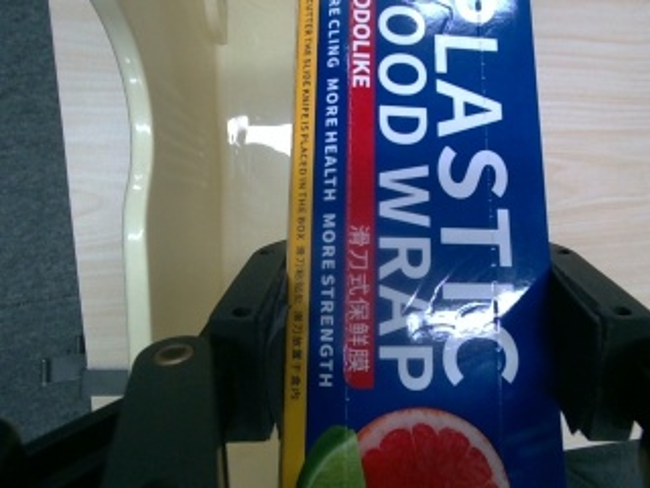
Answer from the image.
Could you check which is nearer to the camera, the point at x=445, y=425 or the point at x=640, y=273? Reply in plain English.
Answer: Comparing the point at x=445, y=425 and the point at x=640, y=273, the smaller distance from the camera belongs to the point at x=445, y=425.
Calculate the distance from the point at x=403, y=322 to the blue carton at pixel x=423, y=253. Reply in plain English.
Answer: Measured in 3D, the distance from the point at x=403, y=322 to the blue carton at pixel x=423, y=253 is 1.5cm.
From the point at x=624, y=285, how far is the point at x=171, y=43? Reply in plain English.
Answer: The Euclidean distance from the point at x=624, y=285 to the point at x=171, y=43 measures 40.8cm.
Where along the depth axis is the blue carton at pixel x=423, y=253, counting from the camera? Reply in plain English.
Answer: From where the picture was taken, the blue carton at pixel x=423, y=253 is about 8.8cm away.
